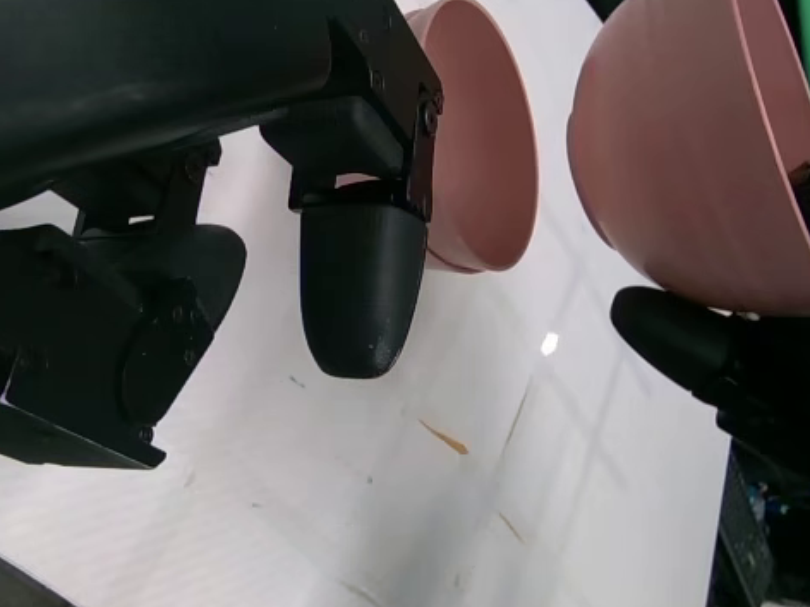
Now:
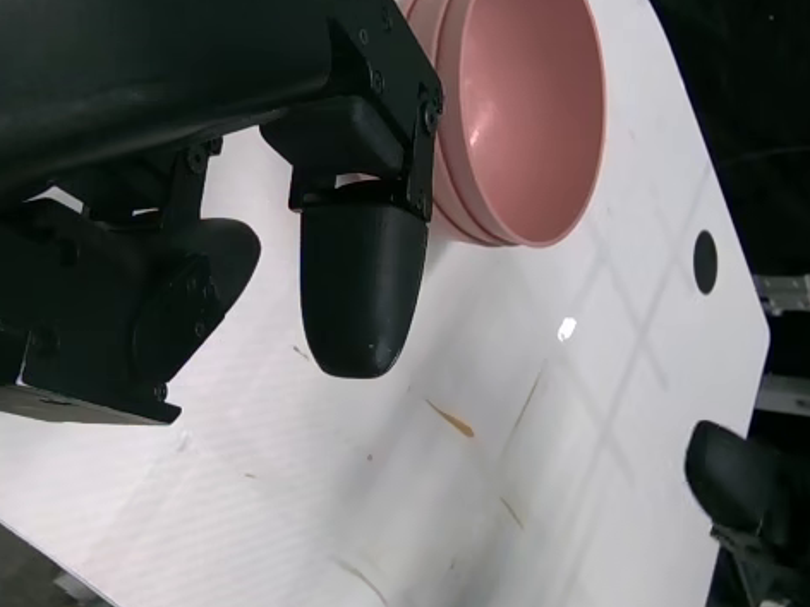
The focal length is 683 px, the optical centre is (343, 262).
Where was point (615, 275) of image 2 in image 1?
[592, 288]
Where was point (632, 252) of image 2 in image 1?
[607, 266]
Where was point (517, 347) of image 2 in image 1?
[504, 364]
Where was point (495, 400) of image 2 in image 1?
[486, 417]
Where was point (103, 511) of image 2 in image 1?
[117, 549]
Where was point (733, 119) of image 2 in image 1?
hidden
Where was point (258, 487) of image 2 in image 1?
[264, 517]
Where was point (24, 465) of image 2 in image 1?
[39, 508]
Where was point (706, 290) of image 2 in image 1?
hidden
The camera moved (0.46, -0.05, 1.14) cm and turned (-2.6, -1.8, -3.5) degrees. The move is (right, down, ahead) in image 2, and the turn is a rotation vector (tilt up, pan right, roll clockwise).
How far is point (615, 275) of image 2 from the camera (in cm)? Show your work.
Same point in image 1: (592, 288)
Lens distortion: small
Corrected for the turn = (592, 288) rotated by (2.6, 1.8, 3.5) degrees = (615, 273)
Parallax in y = 273 - 275 = -2 px, too small to triangulate
Estimated depth ≈ 49.7 cm
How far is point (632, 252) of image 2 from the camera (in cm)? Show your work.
Same point in image 1: (607, 266)
Lens distortion: small
Corrected for the turn = (607, 266) rotated by (2.6, 1.8, 3.5) degrees = (632, 252)
Parallax in x = 632 - 632 = 0 px, too small to triangulate
Estimated depth ≈ 51.6 cm
